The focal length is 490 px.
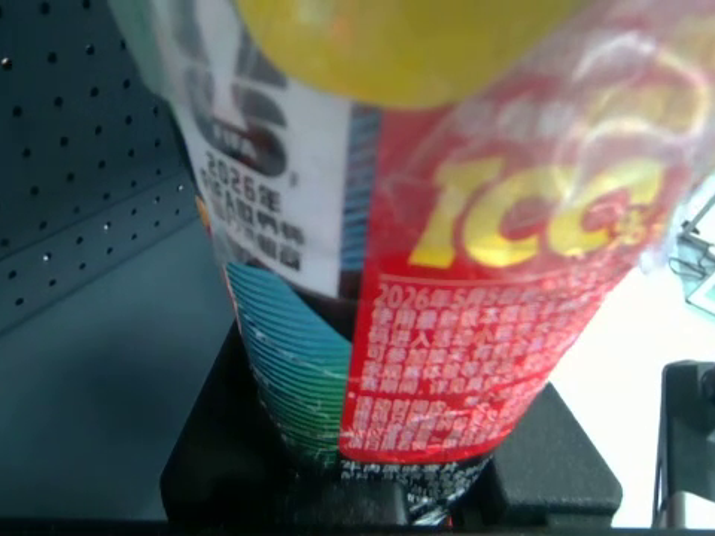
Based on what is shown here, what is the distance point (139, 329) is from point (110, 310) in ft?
0.088

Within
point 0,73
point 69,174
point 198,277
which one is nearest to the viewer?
point 0,73

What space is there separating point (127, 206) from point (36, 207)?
72 mm

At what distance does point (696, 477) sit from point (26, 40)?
0.628 metres

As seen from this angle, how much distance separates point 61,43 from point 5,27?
3.1 cm

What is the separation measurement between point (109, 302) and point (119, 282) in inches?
0.88

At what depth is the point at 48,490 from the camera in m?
0.237

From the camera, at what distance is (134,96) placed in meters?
0.308

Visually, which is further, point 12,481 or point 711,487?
point 711,487

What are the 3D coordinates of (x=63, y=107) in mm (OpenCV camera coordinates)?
(-166, -90, 266)

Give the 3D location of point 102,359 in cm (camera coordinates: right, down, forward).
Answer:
(-16.4, 5.9, 30.4)

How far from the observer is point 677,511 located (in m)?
0.452

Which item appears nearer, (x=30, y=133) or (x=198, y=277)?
(x=30, y=133)

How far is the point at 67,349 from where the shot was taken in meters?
0.302

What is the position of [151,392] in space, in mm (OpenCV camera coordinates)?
(-128, 78, 297)

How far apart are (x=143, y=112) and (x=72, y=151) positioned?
0.191 ft

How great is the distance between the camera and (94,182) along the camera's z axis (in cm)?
30.9

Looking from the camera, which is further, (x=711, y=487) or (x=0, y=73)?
(x=711, y=487)

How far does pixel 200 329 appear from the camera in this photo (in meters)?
0.350

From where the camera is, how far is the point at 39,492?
23.5 centimetres

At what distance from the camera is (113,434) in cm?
27.0

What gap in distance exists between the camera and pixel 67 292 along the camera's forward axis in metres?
0.329

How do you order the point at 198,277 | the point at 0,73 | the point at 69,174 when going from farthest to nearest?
the point at 198,277 > the point at 69,174 > the point at 0,73
